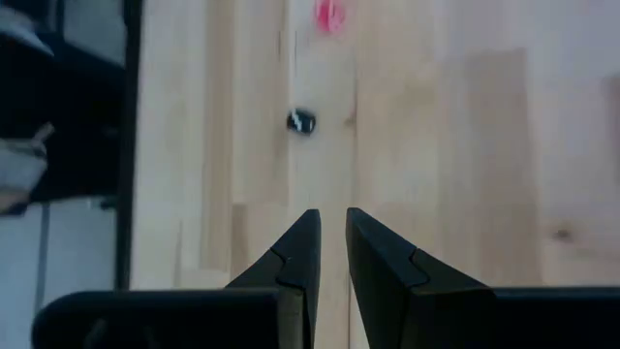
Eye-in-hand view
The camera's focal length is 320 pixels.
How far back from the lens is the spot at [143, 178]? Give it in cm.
25.5 cm
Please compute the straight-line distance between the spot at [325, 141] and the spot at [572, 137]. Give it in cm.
12.5 cm
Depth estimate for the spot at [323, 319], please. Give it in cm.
18.9 cm
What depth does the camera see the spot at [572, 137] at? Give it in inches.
5.8 in
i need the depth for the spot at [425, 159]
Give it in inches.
6.8 in
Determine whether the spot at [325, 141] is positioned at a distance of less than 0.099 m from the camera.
no
